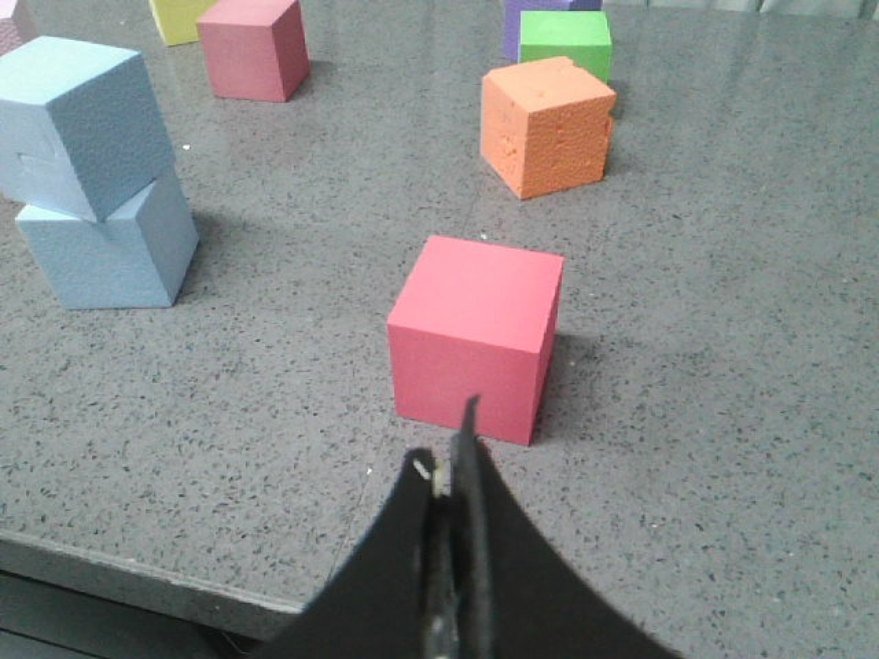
For the orange foam cube seen at x=547, y=124, the width is eight centimetres.
Looking at the orange foam cube seen at x=547, y=124 and the top block seen at x=84, y=136, what sits nearer the lens is the top block.
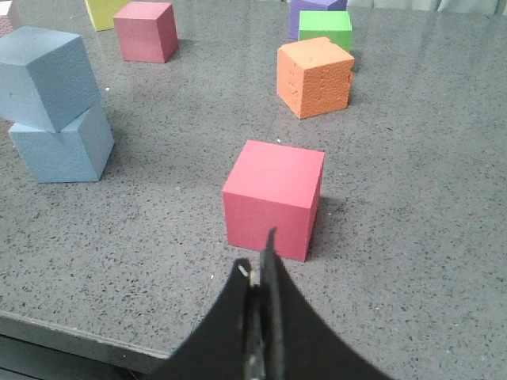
Looking at the top block seen at x=48, y=83 and the orange foam cube seen at x=314, y=75, what sits nearer the lens is the top block.
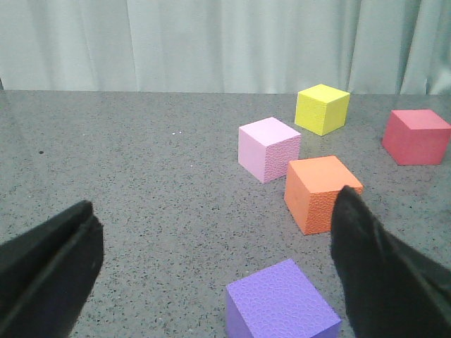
Looking at the red foam cube seen at x=417, y=136 and the purple cube seen at x=275, y=303, what sits nearer the lens is the purple cube.
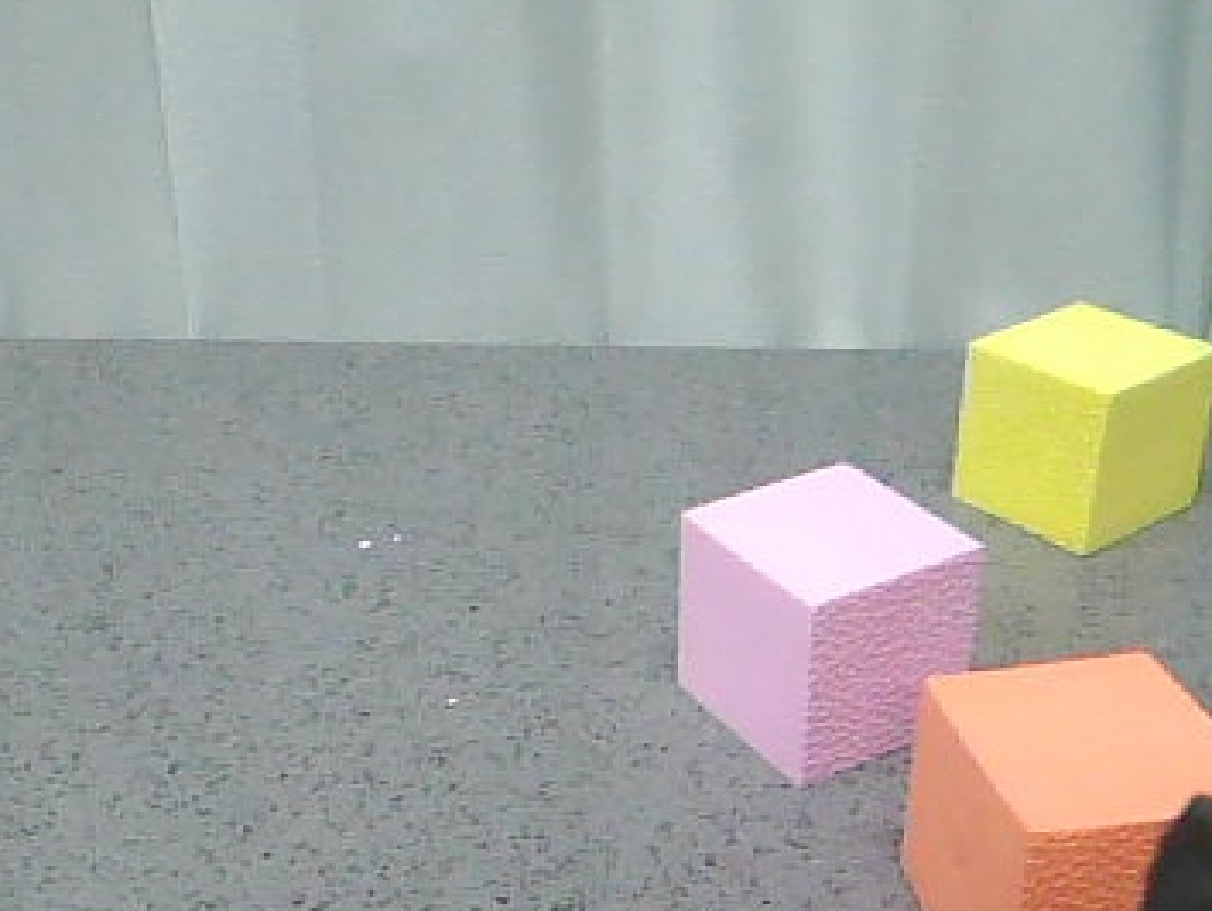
Looking at the orange foam cube seen at x=1052, y=768 and the top block seen at x=1083, y=409, what sits nearer the lens is the orange foam cube.
